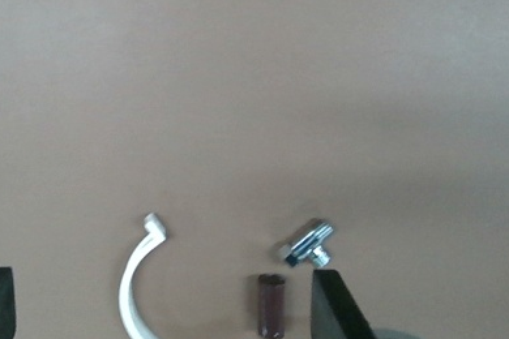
> Align with the white curved clamp at x=140, y=335: left or right?
left
> Give the depth of the white curved clamp at x=140, y=335 relative to the camera. [m] Number only.
0.535
> In the wrist cam view, is the white curved clamp at x=140, y=335 up or down from where the gripper points, and by how much? [m] Number only. Use signs: + is up.
-0.212
